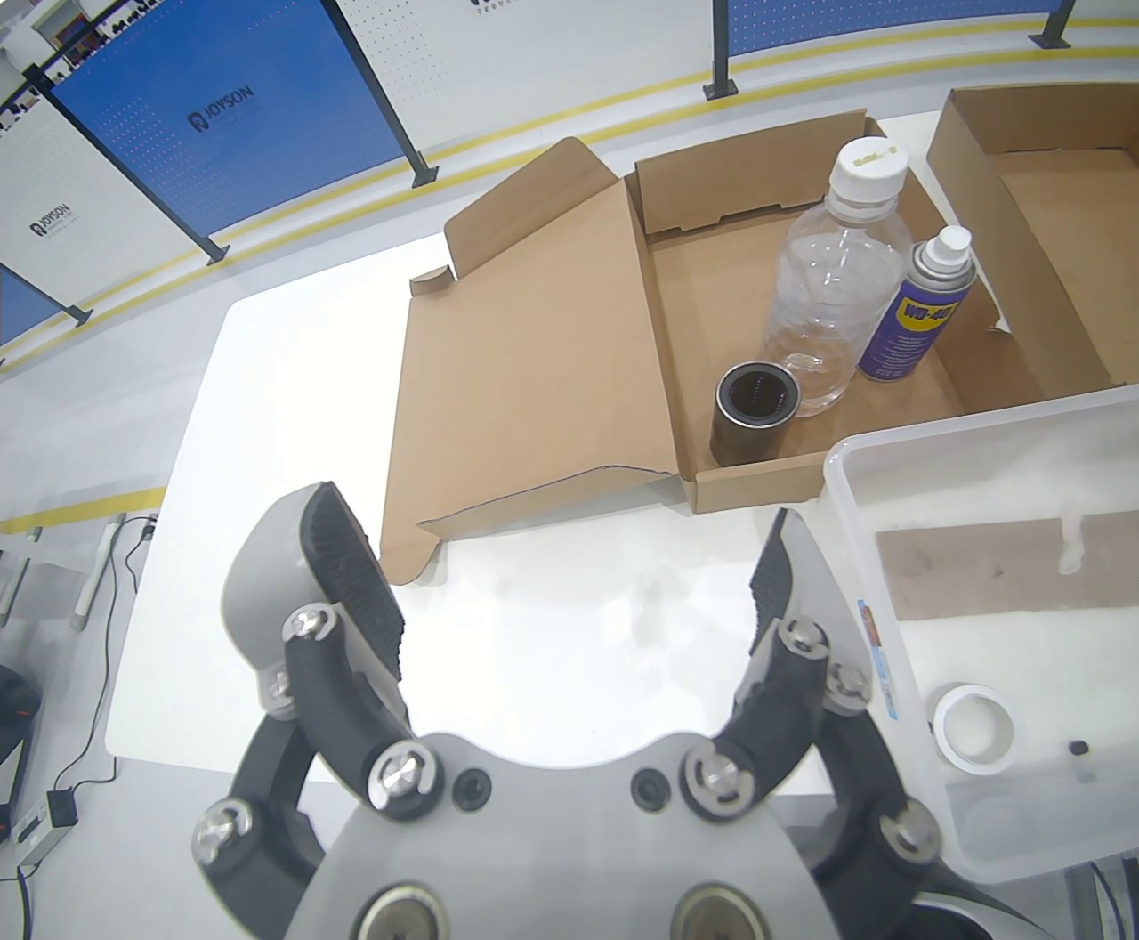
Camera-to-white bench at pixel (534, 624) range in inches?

13

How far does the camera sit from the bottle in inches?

9

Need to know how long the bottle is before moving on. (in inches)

5

